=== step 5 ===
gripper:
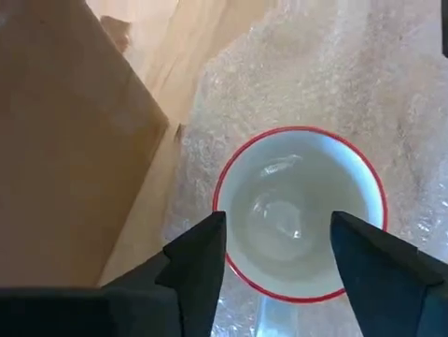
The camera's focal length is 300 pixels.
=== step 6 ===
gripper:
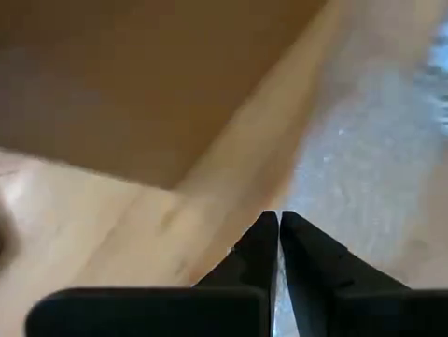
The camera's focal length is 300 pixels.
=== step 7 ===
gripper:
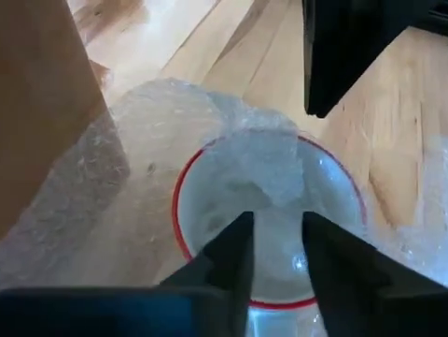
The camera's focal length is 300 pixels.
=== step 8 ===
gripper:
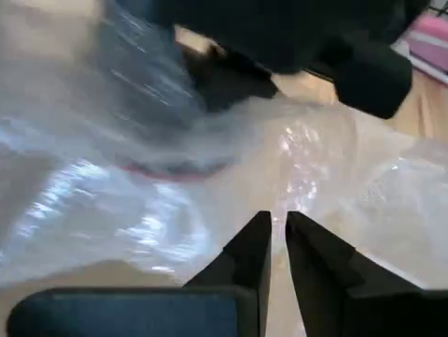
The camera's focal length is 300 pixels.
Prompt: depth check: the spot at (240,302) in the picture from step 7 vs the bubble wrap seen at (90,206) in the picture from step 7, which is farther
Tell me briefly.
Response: The bubble wrap seen at (90,206) in the picture from step 7, by depth.

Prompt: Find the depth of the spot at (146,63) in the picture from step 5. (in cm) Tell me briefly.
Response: Close to 30.1 cm.

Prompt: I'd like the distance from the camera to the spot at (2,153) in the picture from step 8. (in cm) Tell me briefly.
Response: Looks like 21.5 cm.

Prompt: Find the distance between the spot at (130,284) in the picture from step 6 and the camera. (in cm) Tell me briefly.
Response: It's about 23.9 cm away.

